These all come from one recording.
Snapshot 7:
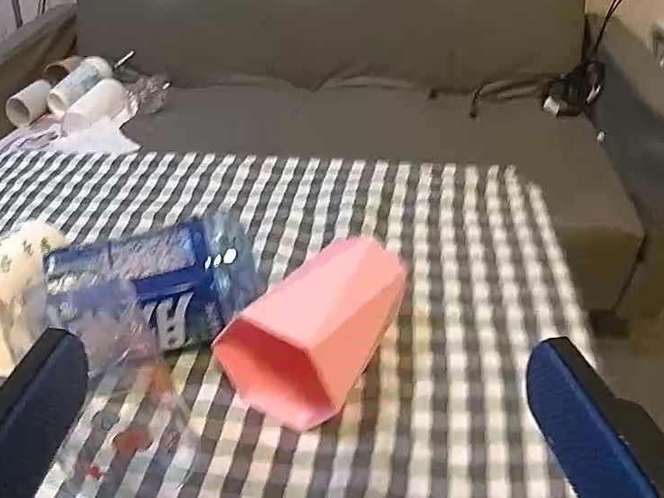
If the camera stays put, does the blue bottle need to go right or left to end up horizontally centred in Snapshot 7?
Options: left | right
right
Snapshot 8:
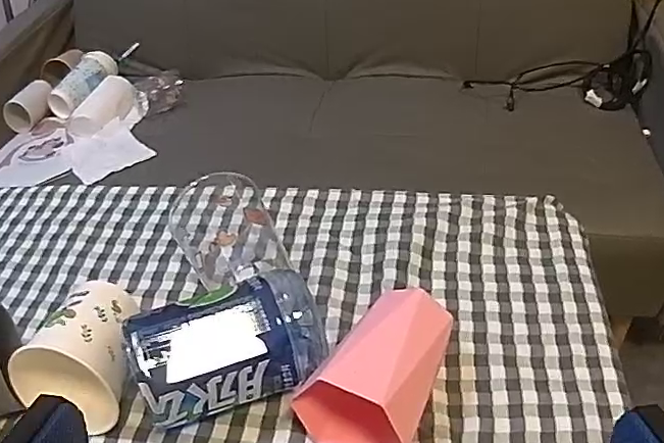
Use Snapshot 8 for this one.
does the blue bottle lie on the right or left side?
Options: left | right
left
